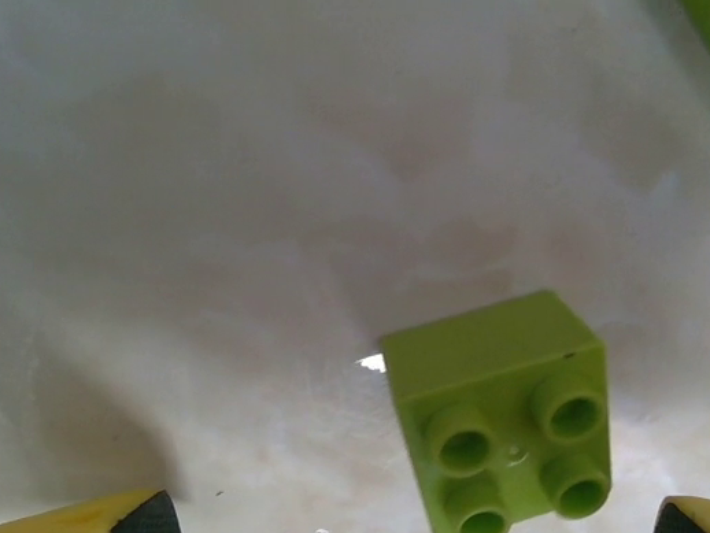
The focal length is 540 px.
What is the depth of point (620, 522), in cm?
12.5
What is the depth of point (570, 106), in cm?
7.9
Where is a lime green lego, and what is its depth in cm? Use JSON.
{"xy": [498, 387], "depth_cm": 7.8}
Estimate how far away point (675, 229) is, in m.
0.09
